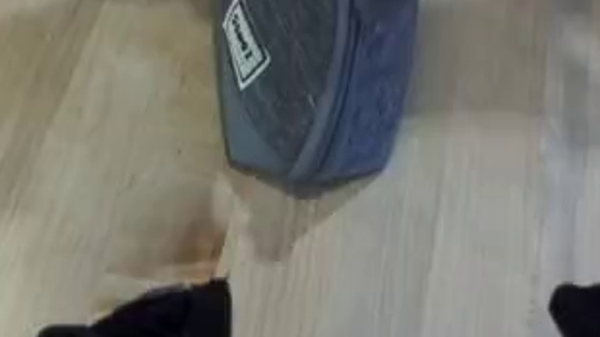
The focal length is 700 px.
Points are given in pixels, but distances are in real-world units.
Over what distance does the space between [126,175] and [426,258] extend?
14.0 centimetres

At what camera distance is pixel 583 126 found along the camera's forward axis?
1.219 ft

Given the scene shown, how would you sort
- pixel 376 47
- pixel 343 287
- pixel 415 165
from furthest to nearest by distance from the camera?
1. pixel 415 165
2. pixel 343 287
3. pixel 376 47

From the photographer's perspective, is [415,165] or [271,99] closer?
[271,99]

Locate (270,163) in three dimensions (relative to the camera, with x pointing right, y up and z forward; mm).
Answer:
(-13, 2, 307)

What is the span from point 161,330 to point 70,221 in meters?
0.169

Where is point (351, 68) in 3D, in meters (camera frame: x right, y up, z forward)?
(0.018, 0.036, 0.268)

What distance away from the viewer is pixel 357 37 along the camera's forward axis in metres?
0.267

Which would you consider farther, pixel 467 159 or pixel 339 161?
pixel 467 159

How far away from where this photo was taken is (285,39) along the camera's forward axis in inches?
11.30

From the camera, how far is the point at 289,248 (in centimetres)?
31.0

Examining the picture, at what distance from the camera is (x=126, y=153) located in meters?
0.319

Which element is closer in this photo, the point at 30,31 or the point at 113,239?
the point at 113,239

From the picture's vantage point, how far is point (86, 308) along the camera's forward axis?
0.280m

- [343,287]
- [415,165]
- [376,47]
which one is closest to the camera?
[376,47]

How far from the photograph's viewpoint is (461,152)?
35.1 centimetres

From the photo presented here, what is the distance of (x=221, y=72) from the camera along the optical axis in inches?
12.86

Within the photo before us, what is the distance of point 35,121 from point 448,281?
0.200 m

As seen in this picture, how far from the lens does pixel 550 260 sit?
0.330 m

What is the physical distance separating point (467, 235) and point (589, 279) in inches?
2.26

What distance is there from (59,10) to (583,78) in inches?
10.63

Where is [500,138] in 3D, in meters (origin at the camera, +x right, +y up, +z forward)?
(0.097, 0.014, 0.359)

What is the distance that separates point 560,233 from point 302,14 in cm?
16.0
